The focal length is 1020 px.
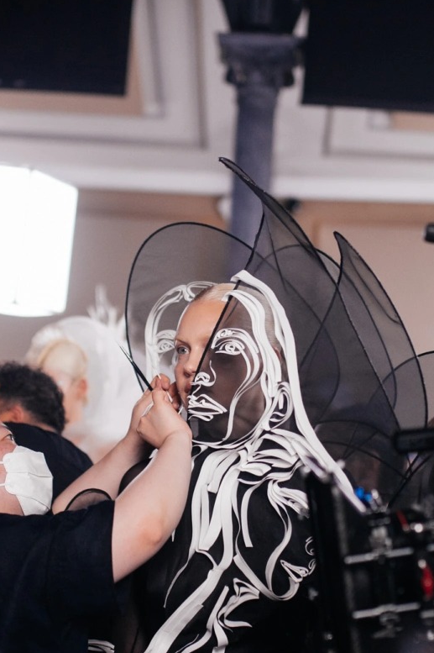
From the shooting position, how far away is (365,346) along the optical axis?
150cm

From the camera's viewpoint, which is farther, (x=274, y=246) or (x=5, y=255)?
(x=5, y=255)

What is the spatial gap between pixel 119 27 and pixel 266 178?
961 mm

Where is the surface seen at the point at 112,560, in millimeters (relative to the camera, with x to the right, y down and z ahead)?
(-132, 293, 1269)

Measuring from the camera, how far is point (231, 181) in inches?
238

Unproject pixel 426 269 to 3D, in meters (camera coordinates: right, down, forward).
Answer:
(1.34, -0.36, 6.56)

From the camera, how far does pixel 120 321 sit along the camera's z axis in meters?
4.90

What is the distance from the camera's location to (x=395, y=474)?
1.47 metres

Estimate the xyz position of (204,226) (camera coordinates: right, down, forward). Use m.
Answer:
(-0.02, -0.16, 1.60)

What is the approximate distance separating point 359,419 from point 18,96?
223 inches

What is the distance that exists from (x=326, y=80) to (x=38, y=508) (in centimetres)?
289

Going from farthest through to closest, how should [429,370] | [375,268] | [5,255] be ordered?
[375,268]
[5,255]
[429,370]

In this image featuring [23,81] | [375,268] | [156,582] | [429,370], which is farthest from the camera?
[375,268]

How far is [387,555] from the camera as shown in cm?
102

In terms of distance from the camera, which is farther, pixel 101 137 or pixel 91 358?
pixel 101 137

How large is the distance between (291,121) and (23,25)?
269cm

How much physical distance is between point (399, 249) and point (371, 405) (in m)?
5.30

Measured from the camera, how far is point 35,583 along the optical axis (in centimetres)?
128

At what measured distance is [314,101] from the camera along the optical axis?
409cm

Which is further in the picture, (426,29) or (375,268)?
(375,268)

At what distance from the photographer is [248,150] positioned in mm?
4433

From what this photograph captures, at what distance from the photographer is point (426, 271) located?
655cm

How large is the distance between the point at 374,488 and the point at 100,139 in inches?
216
